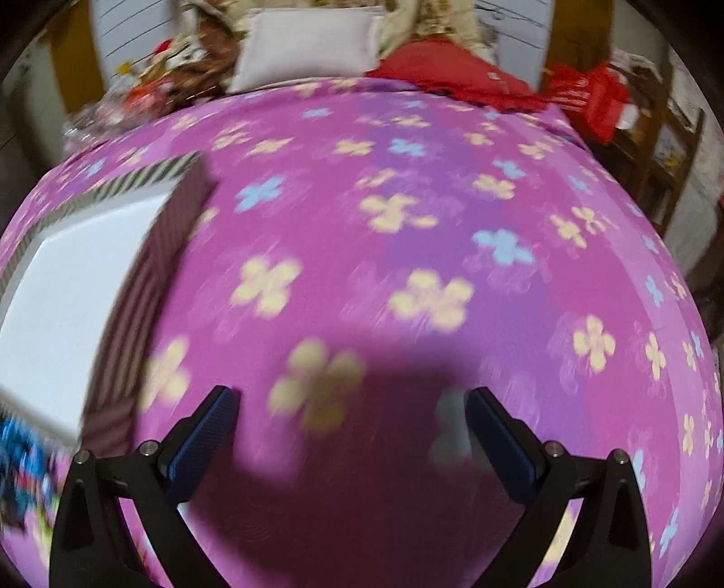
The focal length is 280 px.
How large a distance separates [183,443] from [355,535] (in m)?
0.074

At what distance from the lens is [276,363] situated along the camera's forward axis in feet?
0.407

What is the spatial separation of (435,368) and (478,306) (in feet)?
0.149

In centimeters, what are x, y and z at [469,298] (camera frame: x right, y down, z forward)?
(6.6, -0.6, 14.2)

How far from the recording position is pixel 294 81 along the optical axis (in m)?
0.535

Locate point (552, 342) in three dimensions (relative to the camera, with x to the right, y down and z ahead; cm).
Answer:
(11.6, 1.9, 12.6)

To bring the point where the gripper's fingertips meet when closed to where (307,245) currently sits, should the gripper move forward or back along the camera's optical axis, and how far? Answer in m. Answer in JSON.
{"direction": "forward", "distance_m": 0.034}

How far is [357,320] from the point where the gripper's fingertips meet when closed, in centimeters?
3.2

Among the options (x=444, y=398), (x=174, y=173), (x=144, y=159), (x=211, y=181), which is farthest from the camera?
(x=144, y=159)

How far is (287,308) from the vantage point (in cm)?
14.0

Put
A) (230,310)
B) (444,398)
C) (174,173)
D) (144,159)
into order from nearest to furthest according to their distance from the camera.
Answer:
1. (444,398)
2. (230,310)
3. (174,173)
4. (144,159)

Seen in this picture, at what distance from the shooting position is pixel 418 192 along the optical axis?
0.635 ft

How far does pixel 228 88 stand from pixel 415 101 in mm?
575

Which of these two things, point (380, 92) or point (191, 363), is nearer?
point (191, 363)

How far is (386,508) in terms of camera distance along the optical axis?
0.090 meters

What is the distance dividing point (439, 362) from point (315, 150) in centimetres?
22.3

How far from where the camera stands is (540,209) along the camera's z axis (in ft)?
0.631

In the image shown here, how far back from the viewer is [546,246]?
0.548ft

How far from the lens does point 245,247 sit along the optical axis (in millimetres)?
164

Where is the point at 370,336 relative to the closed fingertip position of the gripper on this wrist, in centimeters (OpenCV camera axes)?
(0.9, -2.4, 0.2)

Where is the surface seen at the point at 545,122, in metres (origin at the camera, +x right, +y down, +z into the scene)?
(0.385, -0.367, 0.343)

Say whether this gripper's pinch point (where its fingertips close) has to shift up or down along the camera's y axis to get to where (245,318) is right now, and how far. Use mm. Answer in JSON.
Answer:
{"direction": "up", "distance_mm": 32}

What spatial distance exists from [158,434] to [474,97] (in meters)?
0.619

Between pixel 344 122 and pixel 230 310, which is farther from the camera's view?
pixel 344 122

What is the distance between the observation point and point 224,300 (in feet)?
0.470

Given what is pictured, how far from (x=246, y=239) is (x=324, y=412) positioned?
0.393 ft

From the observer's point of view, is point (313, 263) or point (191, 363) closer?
point (191, 363)
